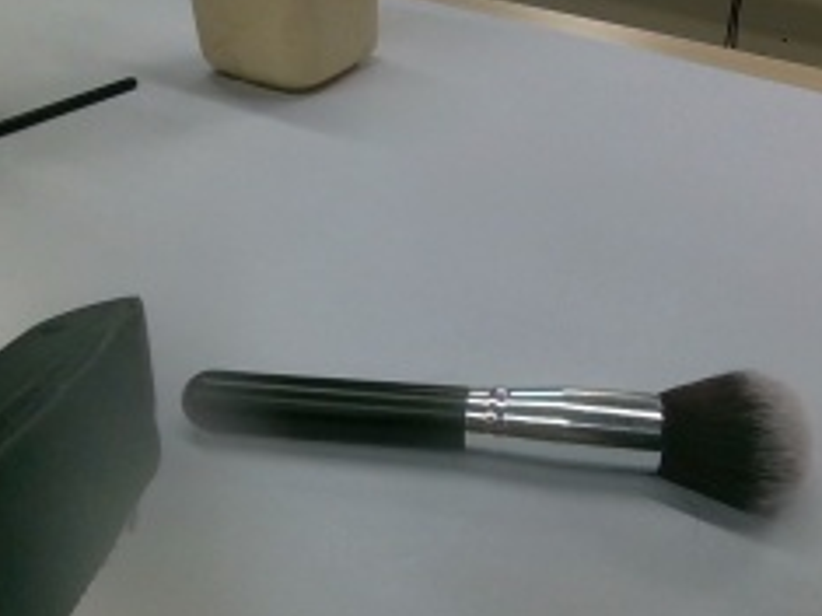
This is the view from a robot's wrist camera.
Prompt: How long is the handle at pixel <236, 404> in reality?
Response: 0.08 m

